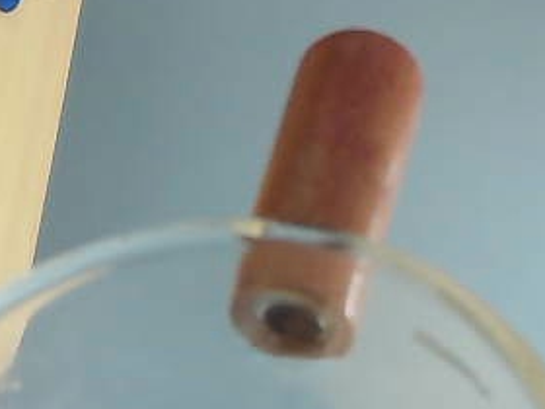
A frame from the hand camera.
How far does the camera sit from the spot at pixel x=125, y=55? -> 237 centimeters.
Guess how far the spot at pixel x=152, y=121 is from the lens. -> 223 centimeters.
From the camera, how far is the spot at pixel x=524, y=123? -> 203 centimeters.
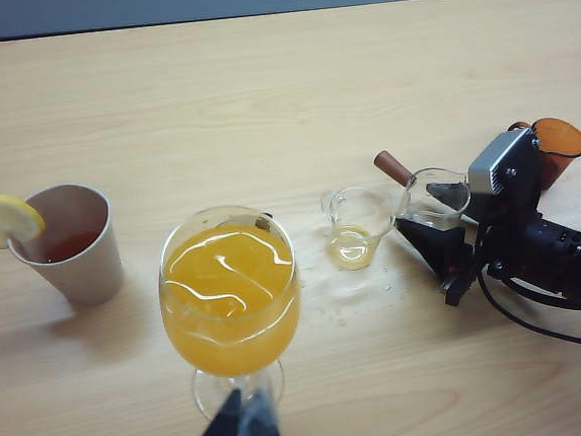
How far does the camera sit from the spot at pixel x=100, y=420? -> 36 centimeters.
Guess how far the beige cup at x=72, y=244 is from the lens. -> 41 centimeters.
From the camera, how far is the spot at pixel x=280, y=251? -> 24 centimeters.
